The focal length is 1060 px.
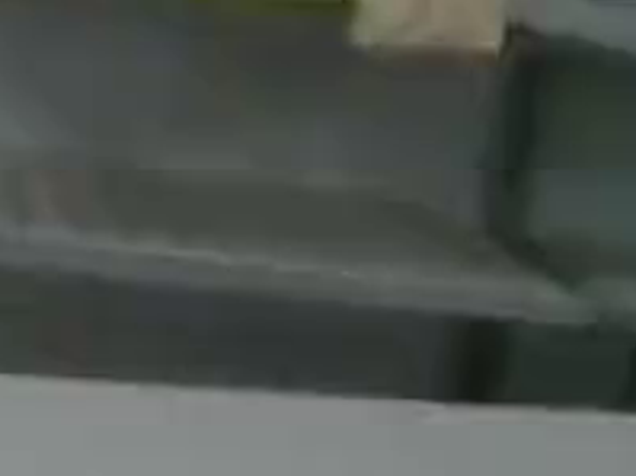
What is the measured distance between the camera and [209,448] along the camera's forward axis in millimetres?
571

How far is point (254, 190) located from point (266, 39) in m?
0.214

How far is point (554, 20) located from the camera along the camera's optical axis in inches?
49.76

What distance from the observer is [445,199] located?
1.686 m

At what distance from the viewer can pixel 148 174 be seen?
150.7cm

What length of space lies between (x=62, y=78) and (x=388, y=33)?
513 mm

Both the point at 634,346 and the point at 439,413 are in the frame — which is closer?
the point at 439,413

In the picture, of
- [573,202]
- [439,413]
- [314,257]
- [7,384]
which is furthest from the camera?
[573,202]

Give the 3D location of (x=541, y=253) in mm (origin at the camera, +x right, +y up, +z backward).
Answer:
(341, -25, -1584)

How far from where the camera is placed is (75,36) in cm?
146.3

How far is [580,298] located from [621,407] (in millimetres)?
156

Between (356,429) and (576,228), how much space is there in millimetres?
1086

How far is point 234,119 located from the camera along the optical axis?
155.7cm

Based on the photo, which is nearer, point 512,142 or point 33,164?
point 33,164

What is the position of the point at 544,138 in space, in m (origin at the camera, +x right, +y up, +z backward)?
(0.351, 0.151, -1.617)

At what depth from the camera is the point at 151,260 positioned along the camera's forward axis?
1.168 m

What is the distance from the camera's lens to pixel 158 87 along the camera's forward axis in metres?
1.513

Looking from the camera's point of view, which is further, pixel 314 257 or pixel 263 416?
pixel 314 257

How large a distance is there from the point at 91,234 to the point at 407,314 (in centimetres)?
64.2

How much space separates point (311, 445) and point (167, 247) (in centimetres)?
62.6

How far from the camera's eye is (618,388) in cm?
134.6

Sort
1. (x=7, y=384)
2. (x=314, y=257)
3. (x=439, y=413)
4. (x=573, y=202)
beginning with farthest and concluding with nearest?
(x=573, y=202) > (x=314, y=257) > (x=439, y=413) > (x=7, y=384)

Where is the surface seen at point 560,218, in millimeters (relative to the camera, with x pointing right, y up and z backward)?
(382, 29, -1633)
